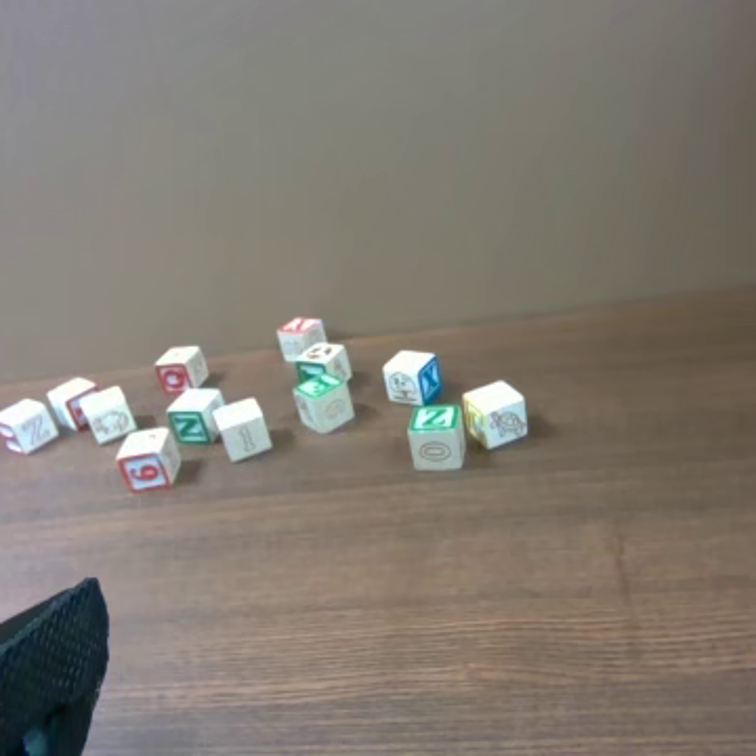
Would it be a mistake to describe the baseball cube located at [145, 458] as being to the right of the green-faced cube located at [435, 433] in this photo?
(A) no
(B) yes
Answer: (B)
If we keep only the pixel columns to the right of the baseball cube located at [145, 458]'s center, is the green-faced cube located at [435, 433]'s center kept?
(A) yes
(B) no
Answer: (A)
